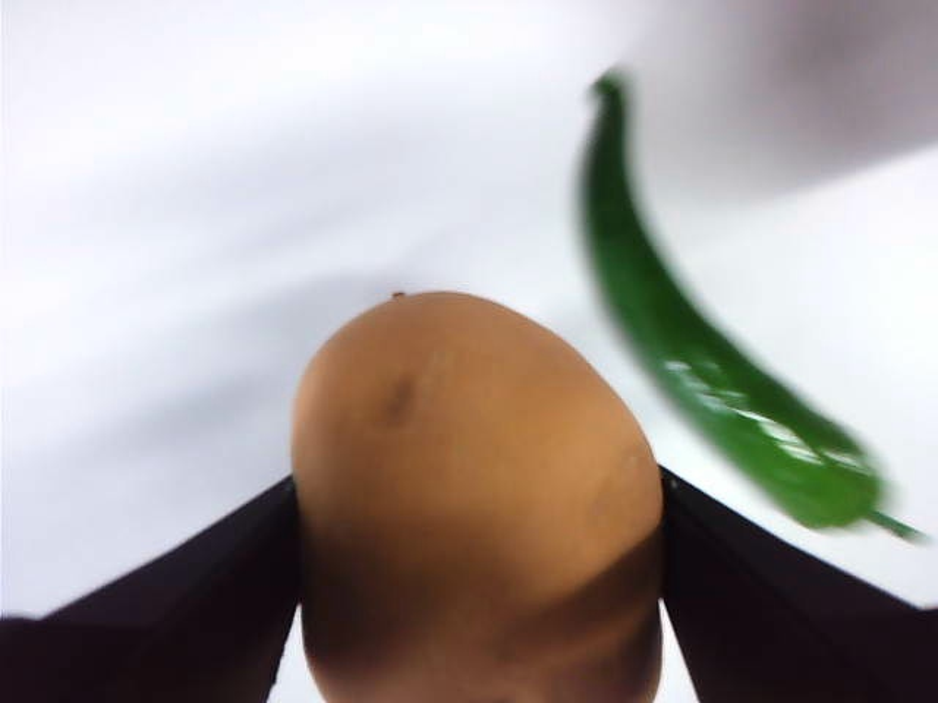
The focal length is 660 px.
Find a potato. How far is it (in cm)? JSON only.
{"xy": [477, 476], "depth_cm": 9.0}
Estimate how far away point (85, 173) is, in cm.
20.2
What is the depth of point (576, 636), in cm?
9.2
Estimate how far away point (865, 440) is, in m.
0.223
